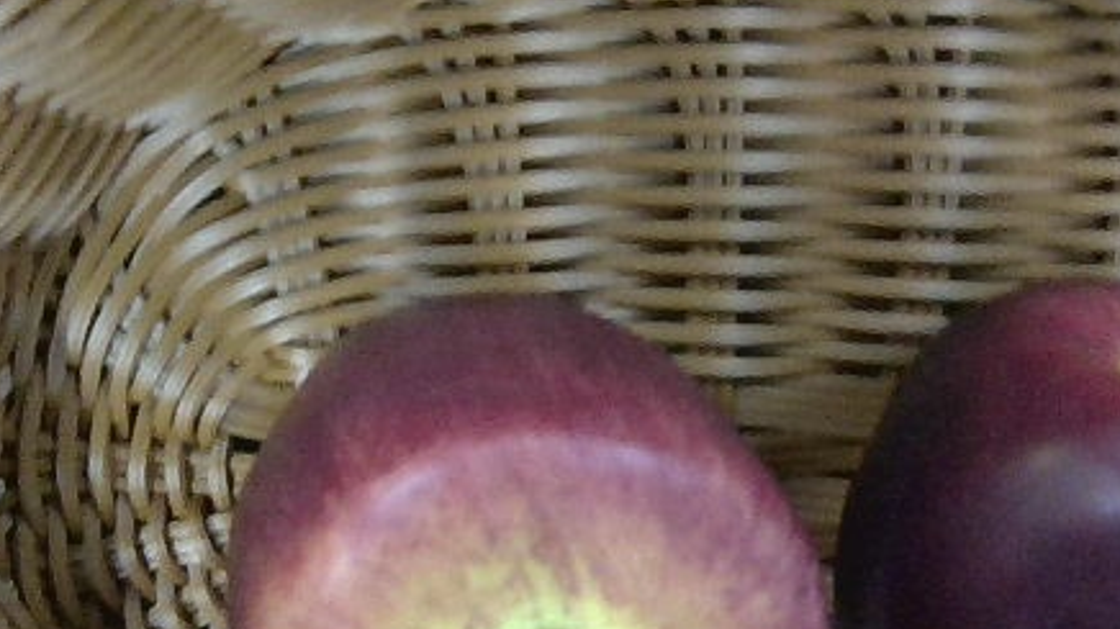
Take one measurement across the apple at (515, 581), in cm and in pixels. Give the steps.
Actual size ≈ 6.9 cm
Edges: (232, 581), (823, 581)
Size in the image = 823 − 232 = 591 px
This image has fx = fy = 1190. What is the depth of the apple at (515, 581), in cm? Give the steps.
Depth = focal length × actual size ÷ size in the image = 1190 × 6.9 ÷ 591 = 13.9 cm
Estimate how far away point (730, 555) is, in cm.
13.2
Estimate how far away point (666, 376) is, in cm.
14.7
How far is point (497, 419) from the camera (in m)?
0.133
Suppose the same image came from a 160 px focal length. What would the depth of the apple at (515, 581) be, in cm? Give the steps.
Depth = focal length × actual size ÷ size in the image = 160 × 6.9 ÷ 591 = 1.9 cm
